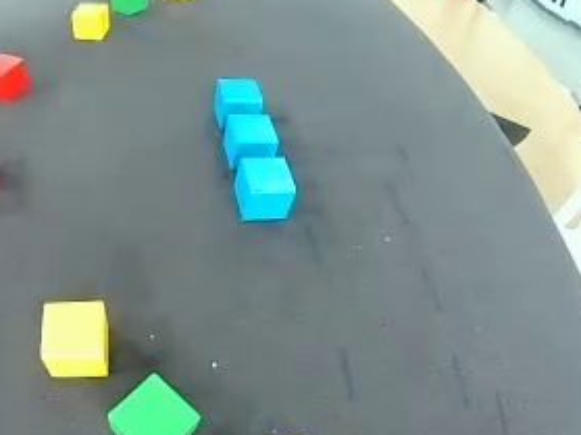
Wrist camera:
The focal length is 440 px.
(1) Which lies at the greater depth: the point at (196, 32) or the point at (302, 271)?
1: the point at (302, 271) 2: the point at (196, 32)
Solution: 2
(2) What depth does the camera see the point at (432, 327) at?
1: 17.9 centimetres 2: 66.0 centimetres 3: 27.6 centimetres 4: 42.7 centimetres
Solution: 3
(3) Range to the point at (113, 286)?
1: 23.3 centimetres 2: 11.0 centimetres 3: 5.2 centimetres 4: 2.4 centimetres
Solution: 1
(4) Give an estimate of the distance between the point at (57, 267) and the point at (344, 263).
1: 18.0 centimetres 2: 47.9 centimetres 3: 29.4 centimetres 4: 11.0 centimetres
Solution: 1
